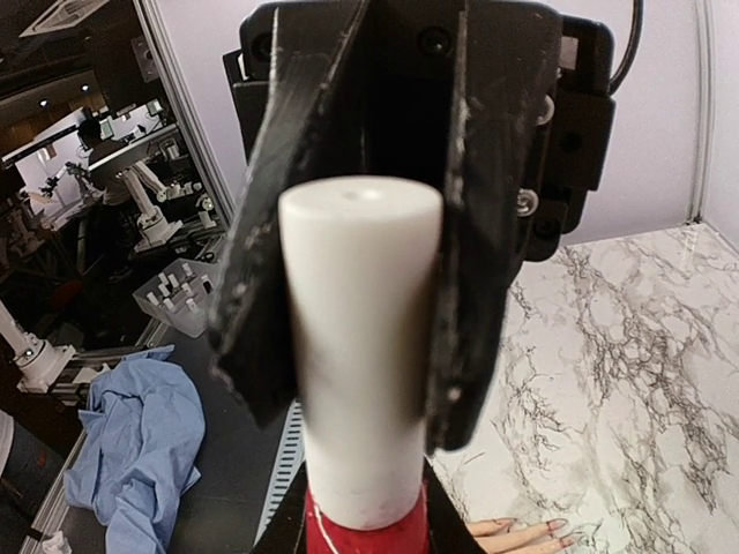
Does the point at (69, 73) or the point at (259, 34) sit farther from the camera?
Answer: The point at (69, 73)
Does the point at (647, 211) or the point at (99, 197) sit farther from the camera?
Answer: The point at (99, 197)
What distance separates the point at (60, 529) from the camera (centimetres)?
Answer: Roughly 42.1 cm
For this image, determine the depth of the point at (184, 464). Report lengths in centimetres.
Answer: Roughly 47.7 cm
What's the distance between the point at (184, 464) and the point at (99, 197) (centimetres)?
Answer: Roughly 341.1 cm
